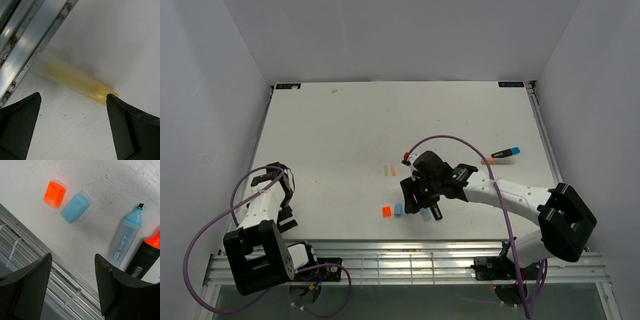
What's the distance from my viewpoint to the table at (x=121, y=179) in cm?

16.4 cm

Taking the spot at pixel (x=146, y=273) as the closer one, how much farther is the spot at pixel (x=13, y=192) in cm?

3.4 cm

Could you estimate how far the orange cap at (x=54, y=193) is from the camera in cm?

19.0 cm

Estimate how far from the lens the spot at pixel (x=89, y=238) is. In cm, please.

20.9 cm

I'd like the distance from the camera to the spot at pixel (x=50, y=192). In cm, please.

19.1 cm

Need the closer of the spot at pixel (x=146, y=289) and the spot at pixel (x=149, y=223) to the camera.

The spot at pixel (x=146, y=289)

